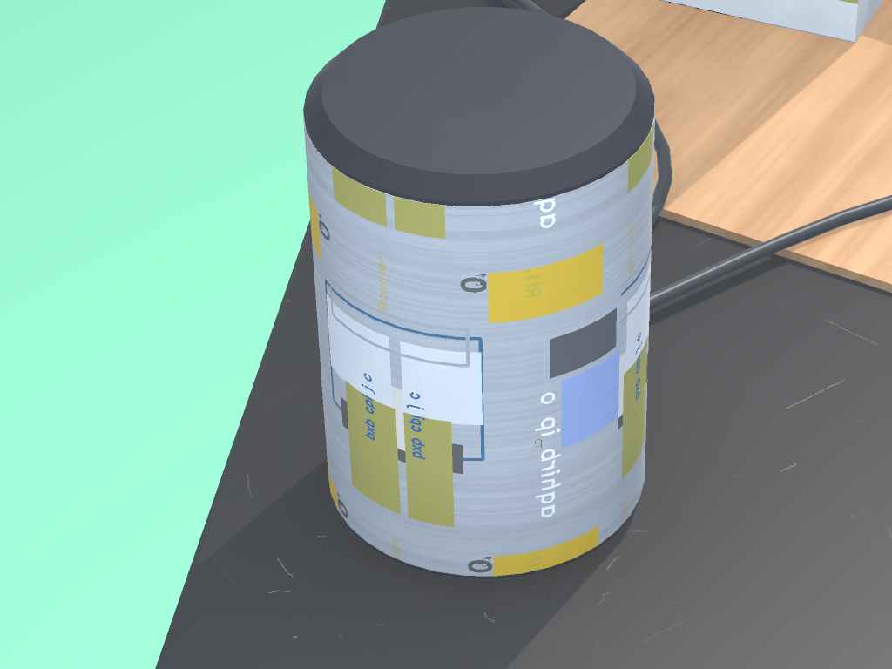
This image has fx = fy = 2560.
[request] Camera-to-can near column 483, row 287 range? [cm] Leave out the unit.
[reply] 52.3
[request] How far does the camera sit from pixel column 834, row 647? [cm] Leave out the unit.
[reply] 55.8
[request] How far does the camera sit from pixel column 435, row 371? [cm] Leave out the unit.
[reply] 53.8
